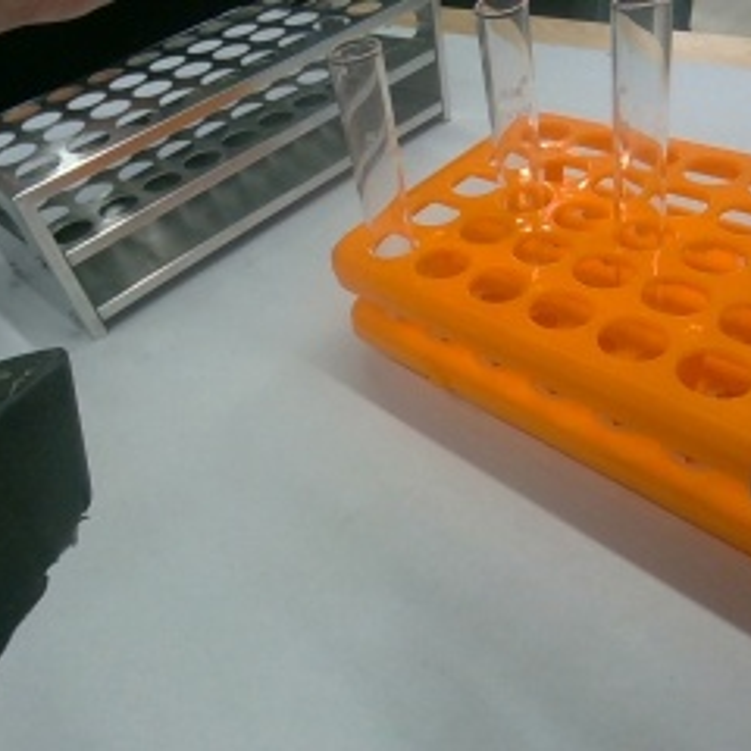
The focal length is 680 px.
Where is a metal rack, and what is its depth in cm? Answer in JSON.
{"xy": [145, 164], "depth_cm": 30.4}
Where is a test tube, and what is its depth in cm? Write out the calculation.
Pixel: (633, 114)
Edges: (614, 125), (668, 125)
Apparent span = 668 − 614 = 54 px
Physical span ≈ 1.4 cm
Distance = focal length × physical span ÷ apparent span = 680 × 1.4 ÷ 54 = 17.6 cm
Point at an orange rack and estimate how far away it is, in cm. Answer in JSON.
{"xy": [608, 342], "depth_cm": 18.7}
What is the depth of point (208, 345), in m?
0.290
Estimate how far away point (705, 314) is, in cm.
18.2
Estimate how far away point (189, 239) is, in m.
0.322
